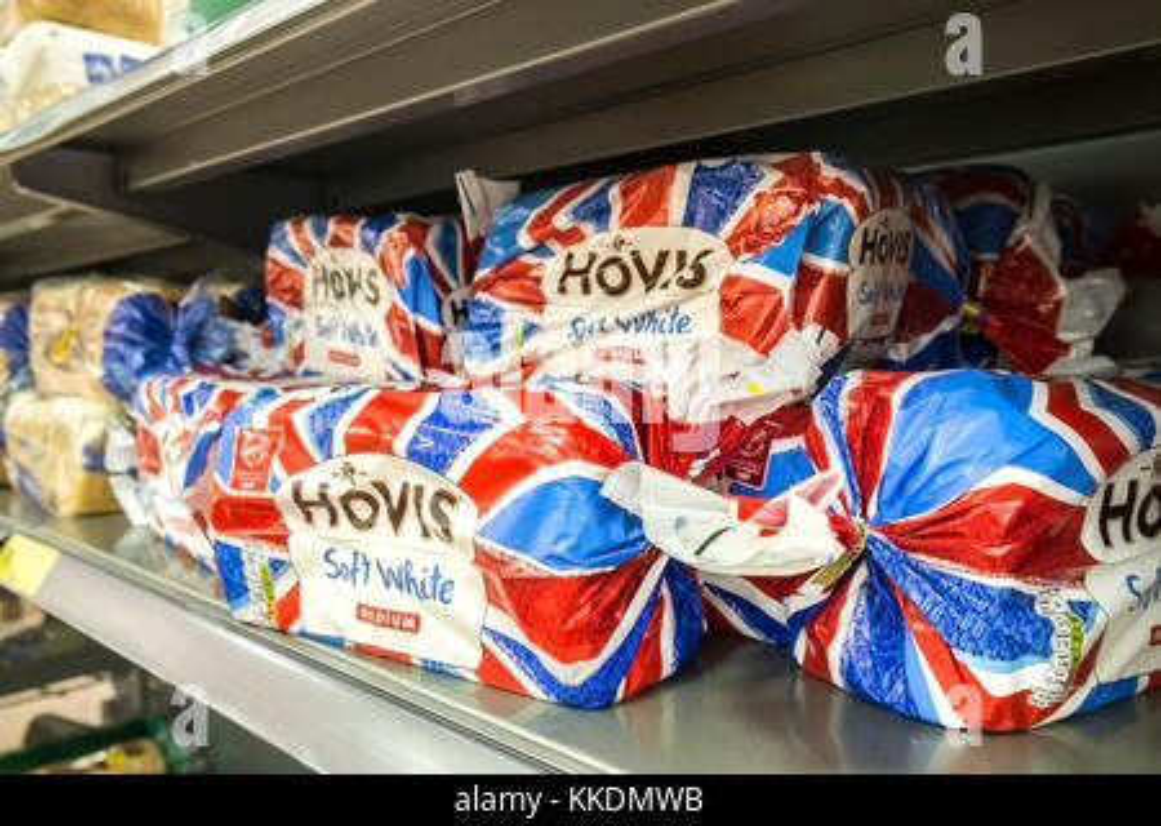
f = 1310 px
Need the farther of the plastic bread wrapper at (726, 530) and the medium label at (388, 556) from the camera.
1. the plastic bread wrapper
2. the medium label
2
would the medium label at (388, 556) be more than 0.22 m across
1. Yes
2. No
2
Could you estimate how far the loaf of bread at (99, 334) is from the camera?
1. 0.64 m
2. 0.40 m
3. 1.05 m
3
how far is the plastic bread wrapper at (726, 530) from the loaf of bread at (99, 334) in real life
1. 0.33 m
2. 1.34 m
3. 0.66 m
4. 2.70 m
3
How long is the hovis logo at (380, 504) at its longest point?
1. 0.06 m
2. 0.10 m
2
